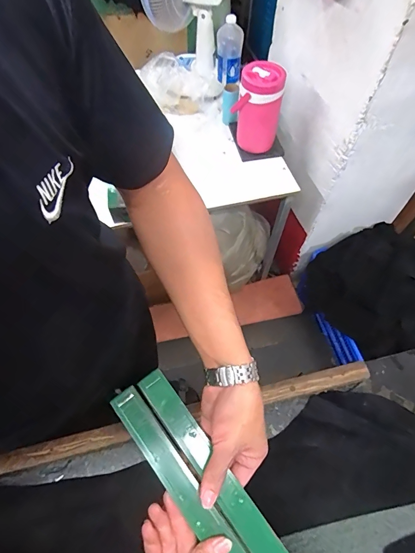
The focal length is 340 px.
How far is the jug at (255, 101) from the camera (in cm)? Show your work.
Edges: (265, 60), (248, 153)
True size ≈ 31.5 cm
Size in the image = √((265 − 248)² + (153 − 60)²) = 95 px
Depth = focal length × true size / size in the image = 340 × 31.5 / 95 = 112.7 cm
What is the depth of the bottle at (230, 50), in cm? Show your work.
Edges: (230, 14), (230, 84)
True size ≈ 24.1 cm
Size in the image = 84 − 14 = 70 px
Depth = focal length × true size / size in the image = 340 × 24.1 / 70 = 117.1 cm
